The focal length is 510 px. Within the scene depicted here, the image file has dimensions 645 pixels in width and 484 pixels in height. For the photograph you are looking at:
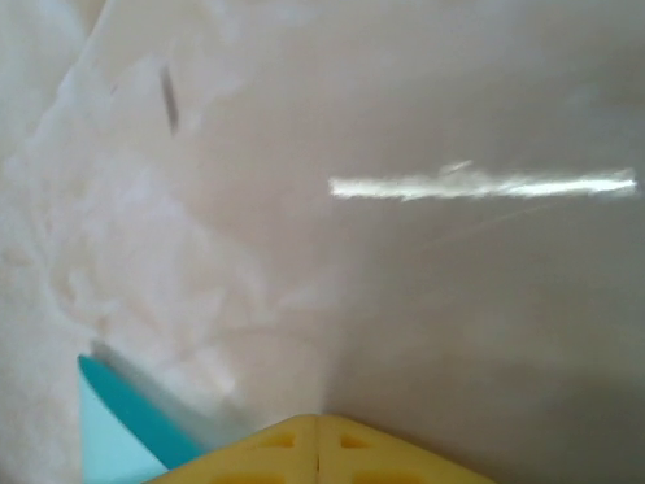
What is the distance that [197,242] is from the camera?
0.348ft

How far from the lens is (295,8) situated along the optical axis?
0.082m

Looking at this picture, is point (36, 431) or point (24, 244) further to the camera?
point (36, 431)

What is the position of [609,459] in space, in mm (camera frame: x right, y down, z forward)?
(36, 28, 64)

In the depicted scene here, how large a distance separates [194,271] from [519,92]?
7.3 centimetres

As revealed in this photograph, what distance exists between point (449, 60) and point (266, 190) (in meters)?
0.039

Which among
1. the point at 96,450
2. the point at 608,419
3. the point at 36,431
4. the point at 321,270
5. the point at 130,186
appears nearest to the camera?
the point at 608,419

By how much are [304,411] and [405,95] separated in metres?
0.060

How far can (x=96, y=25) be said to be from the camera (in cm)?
11.5

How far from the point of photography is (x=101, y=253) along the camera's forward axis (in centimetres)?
13.0

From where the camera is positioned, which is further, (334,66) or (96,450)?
(96,450)

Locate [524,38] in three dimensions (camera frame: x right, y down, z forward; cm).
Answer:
(2.5, -2.5, 6.2)

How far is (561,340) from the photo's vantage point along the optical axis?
65mm

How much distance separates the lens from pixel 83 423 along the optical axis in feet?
0.478

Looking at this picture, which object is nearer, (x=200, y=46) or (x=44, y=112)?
(x=200, y=46)

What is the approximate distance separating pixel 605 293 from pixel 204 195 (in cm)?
7.2

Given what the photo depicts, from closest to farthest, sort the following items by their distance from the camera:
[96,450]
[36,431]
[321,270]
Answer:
[321,270] < [96,450] < [36,431]

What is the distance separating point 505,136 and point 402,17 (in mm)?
22

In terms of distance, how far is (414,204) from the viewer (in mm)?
75

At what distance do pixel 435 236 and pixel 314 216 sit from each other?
22 millimetres

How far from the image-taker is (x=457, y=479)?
0.067 metres

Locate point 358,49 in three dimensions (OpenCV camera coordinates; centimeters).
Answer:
(0.5, -2.9, 7.6)

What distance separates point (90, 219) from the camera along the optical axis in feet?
0.429
